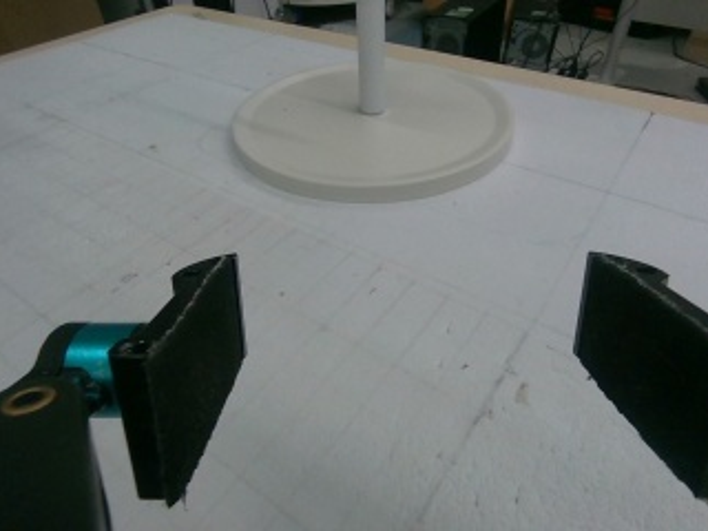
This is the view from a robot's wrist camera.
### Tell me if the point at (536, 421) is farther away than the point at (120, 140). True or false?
false

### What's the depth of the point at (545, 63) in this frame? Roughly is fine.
The depth is 165 cm.

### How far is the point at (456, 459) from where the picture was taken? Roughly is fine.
17 cm.

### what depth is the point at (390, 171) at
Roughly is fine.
About 30 cm.

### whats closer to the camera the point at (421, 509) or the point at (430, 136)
The point at (421, 509) is nearer the lens.

